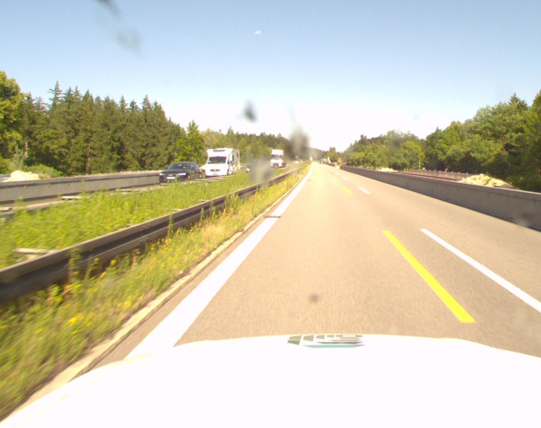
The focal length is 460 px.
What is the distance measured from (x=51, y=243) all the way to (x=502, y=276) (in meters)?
5.30

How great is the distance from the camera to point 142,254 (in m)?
6.13

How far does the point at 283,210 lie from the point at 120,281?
10137mm

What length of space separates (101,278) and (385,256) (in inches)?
171

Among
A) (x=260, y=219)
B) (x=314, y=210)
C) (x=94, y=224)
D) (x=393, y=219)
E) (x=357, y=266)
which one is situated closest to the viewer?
(x=94, y=224)

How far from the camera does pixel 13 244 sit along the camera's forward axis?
15.3ft

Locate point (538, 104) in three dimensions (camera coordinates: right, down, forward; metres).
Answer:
(14.14, -5.66, 22.43)

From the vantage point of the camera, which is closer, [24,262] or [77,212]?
[24,262]

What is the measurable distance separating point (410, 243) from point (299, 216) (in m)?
5.13

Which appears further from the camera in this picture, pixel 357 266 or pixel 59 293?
pixel 357 266

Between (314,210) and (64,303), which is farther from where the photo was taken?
(314,210)

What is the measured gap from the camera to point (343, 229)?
10501mm

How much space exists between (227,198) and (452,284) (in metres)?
6.77

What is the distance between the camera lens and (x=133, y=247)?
6.46 m

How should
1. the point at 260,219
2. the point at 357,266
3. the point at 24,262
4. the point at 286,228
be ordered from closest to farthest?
1. the point at 24,262
2. the point at 357,266
3. the point at 286,228
4. the point at 260,219

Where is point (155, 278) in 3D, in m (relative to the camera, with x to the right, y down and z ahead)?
(-1.35, 0.74, 5.88)

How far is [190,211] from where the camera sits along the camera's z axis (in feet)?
28.8

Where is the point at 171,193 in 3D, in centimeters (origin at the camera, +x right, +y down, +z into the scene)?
(-207, -47, 1023)

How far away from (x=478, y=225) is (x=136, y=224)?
25.4ft

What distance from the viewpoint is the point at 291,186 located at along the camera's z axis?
26.8m

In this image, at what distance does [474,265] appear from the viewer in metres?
6.54

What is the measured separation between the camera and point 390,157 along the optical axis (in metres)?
72.0

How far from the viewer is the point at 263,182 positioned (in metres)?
18.7
